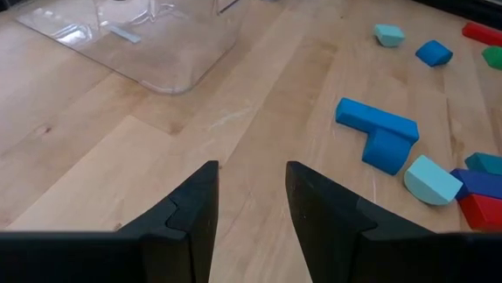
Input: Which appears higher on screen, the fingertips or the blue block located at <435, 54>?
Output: the blue block located at <435, 54>
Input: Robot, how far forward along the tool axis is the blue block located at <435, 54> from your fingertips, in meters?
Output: 0.293 m
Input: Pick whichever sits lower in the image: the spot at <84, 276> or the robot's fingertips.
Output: the spot at <84, 276>
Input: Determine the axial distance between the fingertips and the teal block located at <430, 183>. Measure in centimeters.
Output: 9.9 cm
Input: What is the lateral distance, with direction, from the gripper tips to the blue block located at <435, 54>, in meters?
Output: right: 0.272 m
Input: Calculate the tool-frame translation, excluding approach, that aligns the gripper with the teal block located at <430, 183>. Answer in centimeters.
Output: right: 15.4 cm, then down: 6.2 cm
